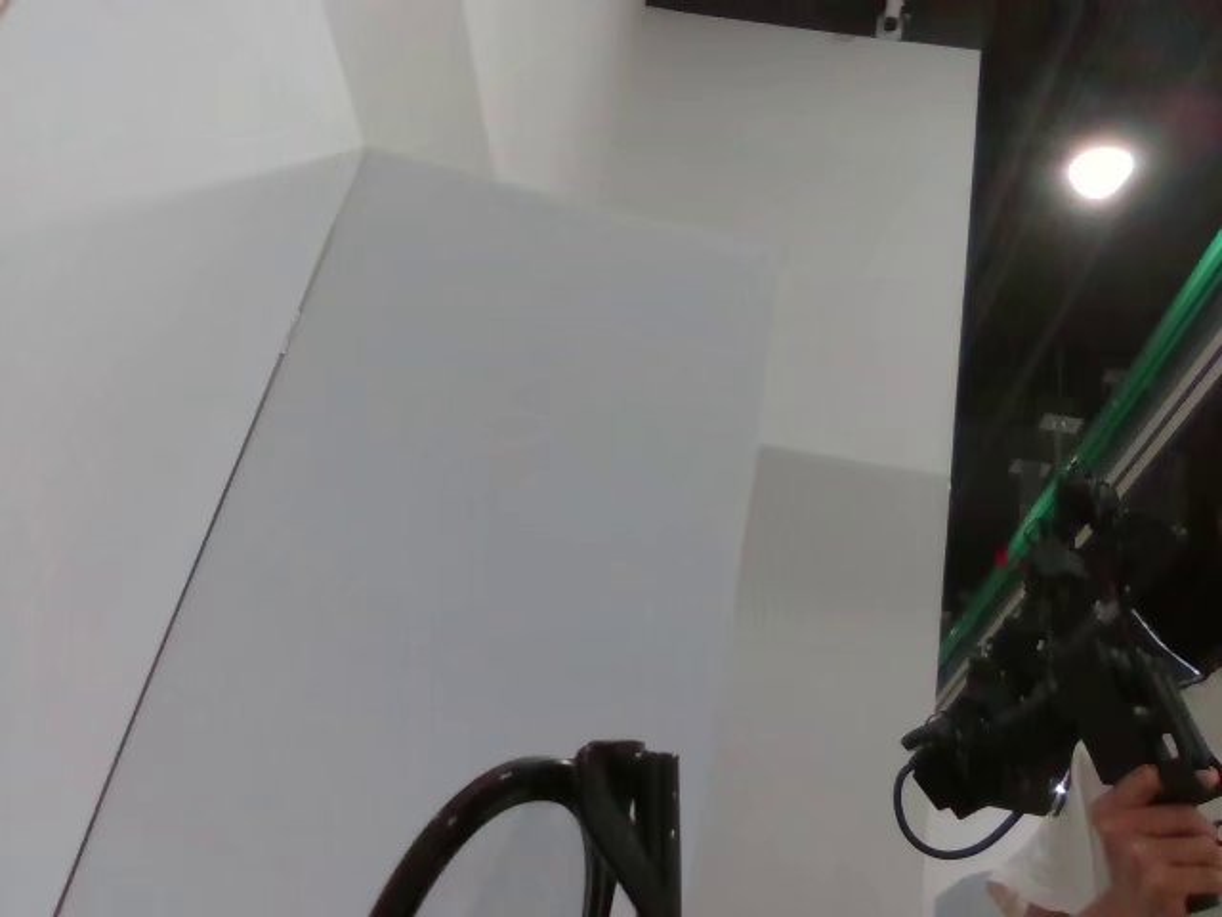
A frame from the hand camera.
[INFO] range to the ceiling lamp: 3.57 m.
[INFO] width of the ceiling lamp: 0.18 m.
